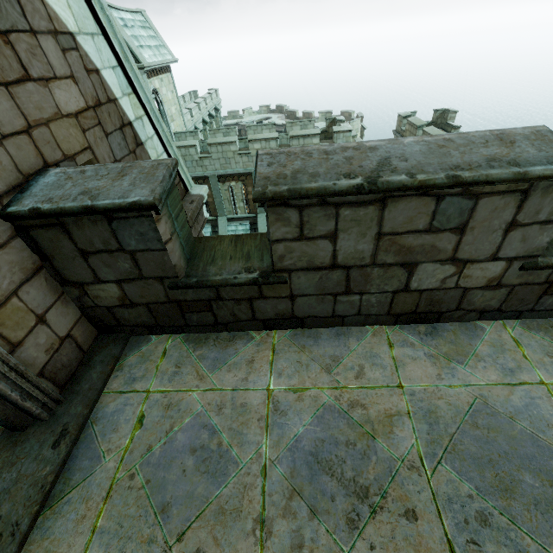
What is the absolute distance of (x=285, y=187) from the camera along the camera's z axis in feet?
6.70

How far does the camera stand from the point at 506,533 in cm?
173

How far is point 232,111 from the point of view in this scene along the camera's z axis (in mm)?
52875

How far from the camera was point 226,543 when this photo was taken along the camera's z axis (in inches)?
71.2

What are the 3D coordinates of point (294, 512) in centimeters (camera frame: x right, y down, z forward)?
(12, 162, 189)

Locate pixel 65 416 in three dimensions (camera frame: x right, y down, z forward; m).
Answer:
(-1.91, 1.27, 2.50)

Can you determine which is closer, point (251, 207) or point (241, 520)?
point (241, 520)

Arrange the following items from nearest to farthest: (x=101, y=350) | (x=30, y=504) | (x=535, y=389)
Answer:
(x=30, y=504) → (x=535, y=389) → (x=101, y=350)

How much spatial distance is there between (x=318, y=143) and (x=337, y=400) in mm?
19185

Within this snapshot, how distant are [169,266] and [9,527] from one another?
2.13 metres

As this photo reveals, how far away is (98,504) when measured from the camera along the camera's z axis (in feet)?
6.65

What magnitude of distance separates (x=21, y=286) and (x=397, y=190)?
124 inches

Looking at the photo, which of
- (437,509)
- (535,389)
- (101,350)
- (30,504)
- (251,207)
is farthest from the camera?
(251,207)

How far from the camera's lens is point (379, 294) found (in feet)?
8.92

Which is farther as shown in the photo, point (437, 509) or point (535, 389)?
point (535, 389)

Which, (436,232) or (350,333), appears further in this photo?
(350,333)

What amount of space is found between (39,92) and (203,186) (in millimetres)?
3848

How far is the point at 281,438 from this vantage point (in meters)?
2.25

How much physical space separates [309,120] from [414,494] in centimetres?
2310

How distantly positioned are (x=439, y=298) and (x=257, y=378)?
195cm

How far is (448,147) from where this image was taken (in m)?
2.18

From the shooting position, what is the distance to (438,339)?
2.83m

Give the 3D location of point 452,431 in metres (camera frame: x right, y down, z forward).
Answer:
(1.39, 1.22, 2.18)
